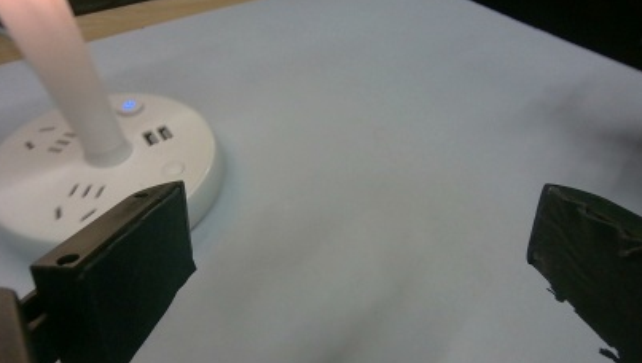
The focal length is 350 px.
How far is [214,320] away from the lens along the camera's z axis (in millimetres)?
169

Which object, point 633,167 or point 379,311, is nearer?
point 379,311

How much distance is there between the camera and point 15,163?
0.181 metres

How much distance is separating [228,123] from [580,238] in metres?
0.236

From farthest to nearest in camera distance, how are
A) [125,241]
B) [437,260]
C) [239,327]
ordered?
1. [437,260]
2. [239,327]
3. [125,241]

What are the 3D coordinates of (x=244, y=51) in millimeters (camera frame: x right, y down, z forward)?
(-73, -125, 333)

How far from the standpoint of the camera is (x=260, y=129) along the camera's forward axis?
0.865 ft

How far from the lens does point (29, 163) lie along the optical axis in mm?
182

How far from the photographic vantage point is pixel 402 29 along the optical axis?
0.405 m

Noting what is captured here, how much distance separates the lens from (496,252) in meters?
0.213

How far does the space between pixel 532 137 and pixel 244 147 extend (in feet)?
0.795

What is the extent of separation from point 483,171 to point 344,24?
0.788ft

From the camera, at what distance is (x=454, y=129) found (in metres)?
0.290

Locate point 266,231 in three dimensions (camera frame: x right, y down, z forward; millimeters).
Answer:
(-32, 30, 206)

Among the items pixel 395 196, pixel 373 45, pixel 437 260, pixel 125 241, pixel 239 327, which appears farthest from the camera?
pixel 373 45

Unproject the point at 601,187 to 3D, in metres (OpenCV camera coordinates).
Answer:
(0.217, 0.004, 0.262)

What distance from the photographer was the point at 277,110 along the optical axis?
0.280m

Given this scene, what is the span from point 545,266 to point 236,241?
157mm

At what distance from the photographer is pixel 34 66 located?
142 millimetres

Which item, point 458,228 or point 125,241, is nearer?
point 125,241

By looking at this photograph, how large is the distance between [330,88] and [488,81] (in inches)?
6.53

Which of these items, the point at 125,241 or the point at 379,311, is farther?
the point at 379,311

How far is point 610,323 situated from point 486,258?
0.499 ft
